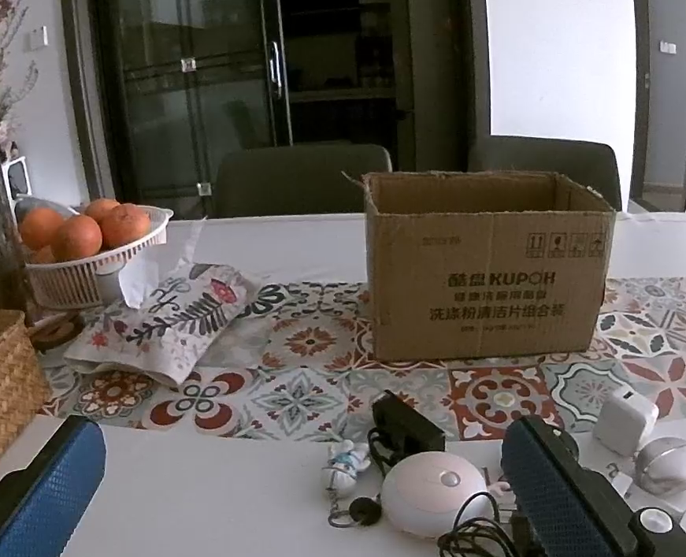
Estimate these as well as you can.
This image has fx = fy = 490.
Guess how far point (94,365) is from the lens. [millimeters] 447
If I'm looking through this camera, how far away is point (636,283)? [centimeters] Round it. 59
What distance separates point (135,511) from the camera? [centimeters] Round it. 30
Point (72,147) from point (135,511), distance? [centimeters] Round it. 182
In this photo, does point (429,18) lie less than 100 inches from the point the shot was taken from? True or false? true
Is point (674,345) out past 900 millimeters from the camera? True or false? false
